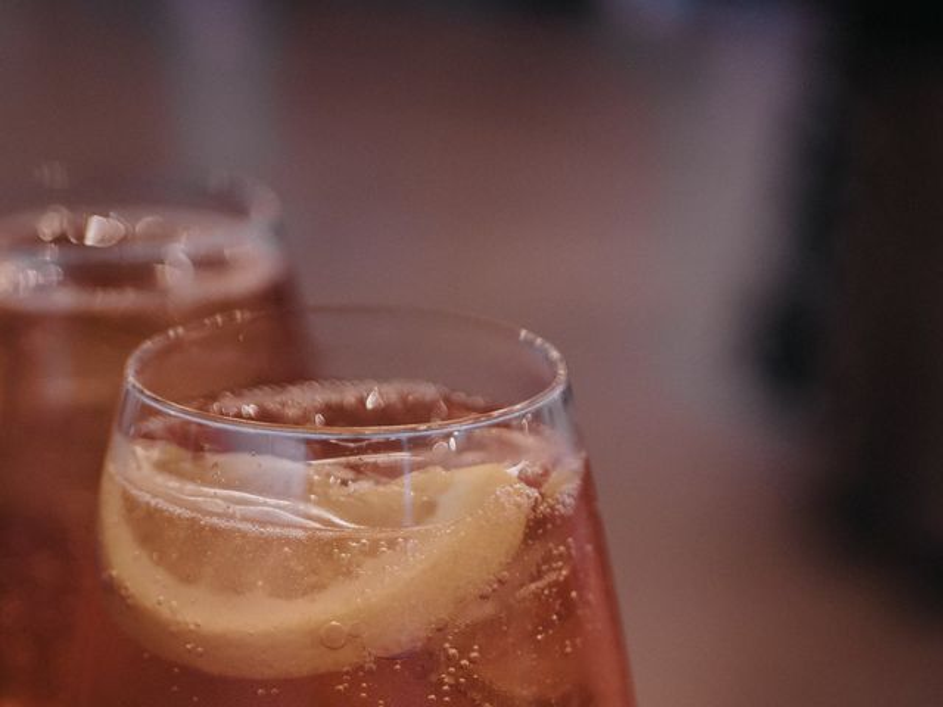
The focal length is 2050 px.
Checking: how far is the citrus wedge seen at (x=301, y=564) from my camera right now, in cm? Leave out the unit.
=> 28.8
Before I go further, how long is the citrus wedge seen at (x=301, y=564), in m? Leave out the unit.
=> 0.058
